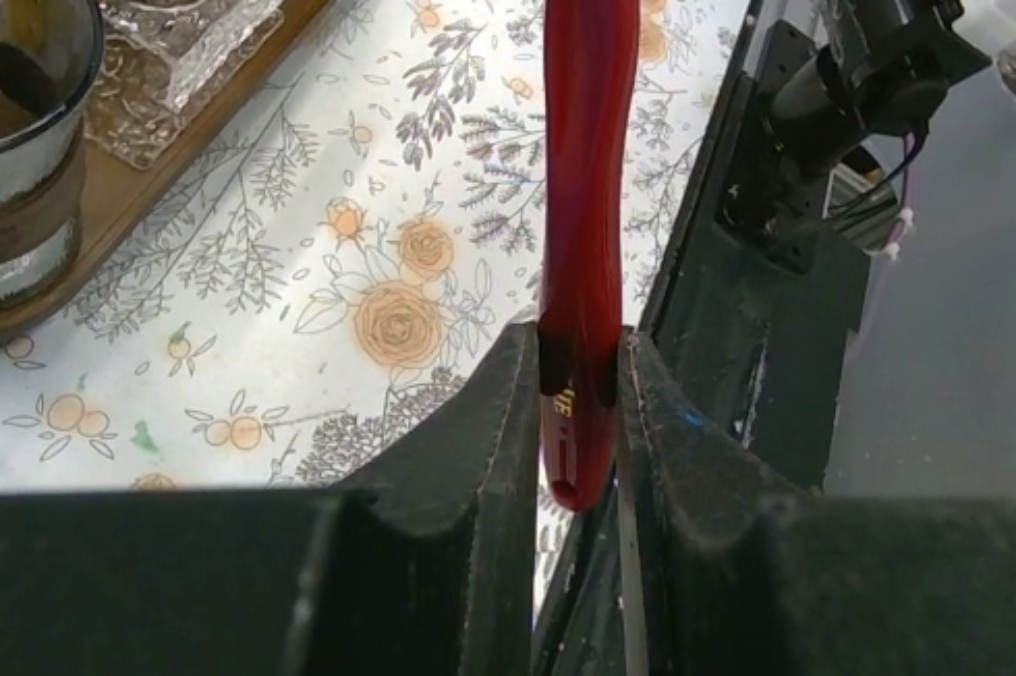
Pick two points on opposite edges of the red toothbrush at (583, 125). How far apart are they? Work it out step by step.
Physical size: about 1.1 cm
Endpoints: (548, 125), (624, 127)
Size in the image = sqrt((624 - 548)^2 + (127 - 125)^2) = 76 px
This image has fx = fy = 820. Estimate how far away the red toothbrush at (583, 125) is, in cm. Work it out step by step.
Distance = focal length * physical size / size in the image = 820 * 1.1 / 76 = 11.9 cm
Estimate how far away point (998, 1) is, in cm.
39.4
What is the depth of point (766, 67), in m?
0.553
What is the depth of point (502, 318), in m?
0.387
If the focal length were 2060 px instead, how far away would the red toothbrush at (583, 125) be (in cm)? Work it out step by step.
Distance = focal length * physical size / size in the image = 2060 * 1.1 / 76 = 29.8 cm
